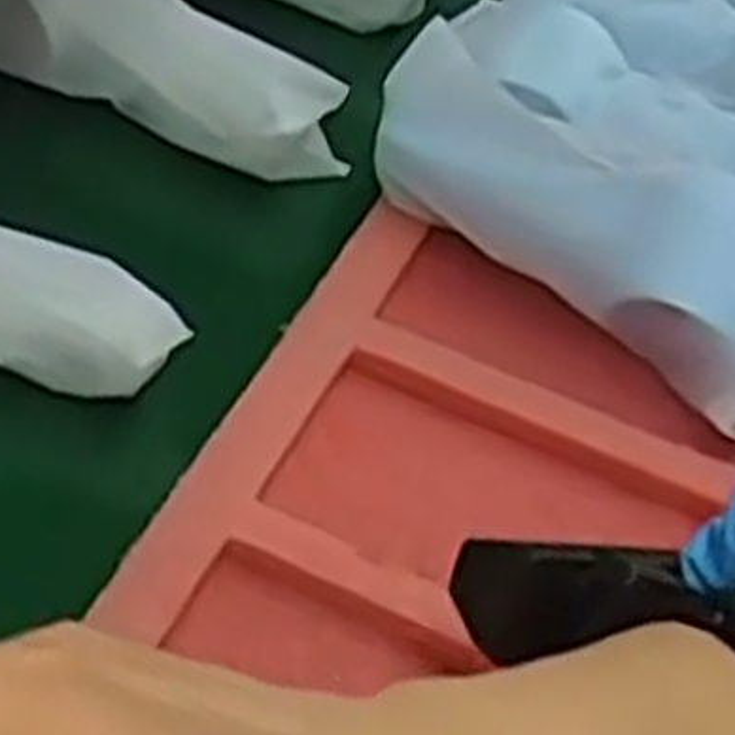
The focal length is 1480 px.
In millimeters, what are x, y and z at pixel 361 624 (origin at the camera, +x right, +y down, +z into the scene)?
(-2, 79, 464)

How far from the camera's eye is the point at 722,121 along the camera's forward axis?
1.841 ft

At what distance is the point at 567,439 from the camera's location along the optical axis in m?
0.511

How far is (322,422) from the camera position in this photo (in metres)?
0.511

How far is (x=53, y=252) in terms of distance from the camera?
19.91 inches

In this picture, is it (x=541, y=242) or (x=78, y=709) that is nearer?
(x=78, y=709)

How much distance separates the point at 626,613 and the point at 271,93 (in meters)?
0.281

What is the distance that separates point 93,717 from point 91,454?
336 millimetres

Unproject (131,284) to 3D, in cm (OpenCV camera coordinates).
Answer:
(-8.2, -2.9, 50.9)

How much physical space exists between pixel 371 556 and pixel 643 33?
0.249 m

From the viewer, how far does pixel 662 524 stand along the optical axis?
0.501 metres

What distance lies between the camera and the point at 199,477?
0.474 m

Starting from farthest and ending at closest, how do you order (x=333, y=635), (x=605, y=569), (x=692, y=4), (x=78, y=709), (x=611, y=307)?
(x=692, y=4), (x=611, y=307), (x=333, y=635), (x=605, y=569), (x=78, y=709)

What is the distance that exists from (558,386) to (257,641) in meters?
0.139

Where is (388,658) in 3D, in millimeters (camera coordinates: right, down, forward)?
(6, 88, 461)

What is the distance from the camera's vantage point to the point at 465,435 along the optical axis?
1.700 ft

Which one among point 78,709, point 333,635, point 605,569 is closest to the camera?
point 78,709

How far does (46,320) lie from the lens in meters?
0.497

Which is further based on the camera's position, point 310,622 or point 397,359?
point 397,359

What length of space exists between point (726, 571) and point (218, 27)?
0.304m

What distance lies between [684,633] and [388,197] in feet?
0.826

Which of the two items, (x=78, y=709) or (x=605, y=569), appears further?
(x=605, y=569)

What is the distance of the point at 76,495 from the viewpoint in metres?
0.560
